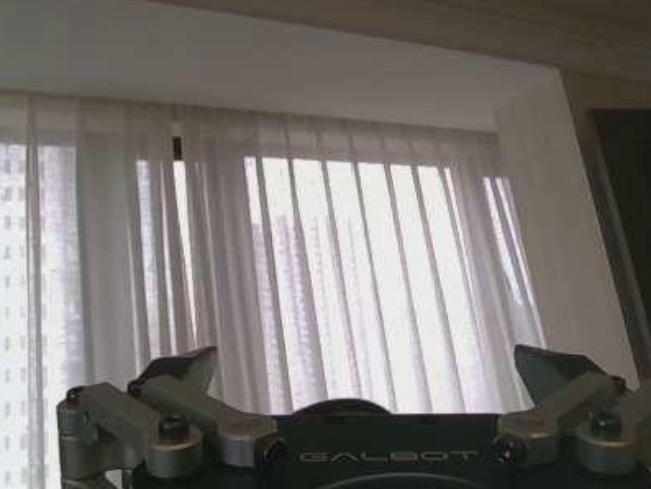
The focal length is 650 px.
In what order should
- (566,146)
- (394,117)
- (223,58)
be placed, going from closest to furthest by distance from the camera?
(223,58)
(566,146)
(394,117)

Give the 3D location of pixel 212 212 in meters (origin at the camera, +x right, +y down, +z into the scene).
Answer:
(-0.459, -0.134, 2.639)

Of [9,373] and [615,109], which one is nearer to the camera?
[9,373]

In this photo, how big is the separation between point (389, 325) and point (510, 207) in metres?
0.99

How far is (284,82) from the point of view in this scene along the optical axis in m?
2.37

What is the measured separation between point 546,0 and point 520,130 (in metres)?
0.52

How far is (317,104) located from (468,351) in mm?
1340

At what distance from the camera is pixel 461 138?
11.057ft

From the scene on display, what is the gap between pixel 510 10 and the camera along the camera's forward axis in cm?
238.0

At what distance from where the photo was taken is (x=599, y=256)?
2353 millimetres

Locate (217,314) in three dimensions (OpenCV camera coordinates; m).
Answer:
(-0.418, 0.266, 2.535)

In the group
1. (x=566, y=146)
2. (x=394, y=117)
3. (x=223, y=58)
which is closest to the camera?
(x=223, y=58)

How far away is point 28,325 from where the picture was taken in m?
2.20

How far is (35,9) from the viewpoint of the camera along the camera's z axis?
1.73 m

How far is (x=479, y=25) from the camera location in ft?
7.57

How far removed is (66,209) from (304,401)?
3.810 feet

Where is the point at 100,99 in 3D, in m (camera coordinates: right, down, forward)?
(-0.867, -0.563, 2.480)

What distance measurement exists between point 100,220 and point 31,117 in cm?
45.5

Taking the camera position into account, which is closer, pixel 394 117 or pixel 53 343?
pixel 53 343

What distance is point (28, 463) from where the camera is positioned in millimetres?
2101

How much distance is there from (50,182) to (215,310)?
0.77 m

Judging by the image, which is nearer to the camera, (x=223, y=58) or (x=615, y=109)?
(x=223, y=58)

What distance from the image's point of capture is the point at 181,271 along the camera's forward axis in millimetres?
2508
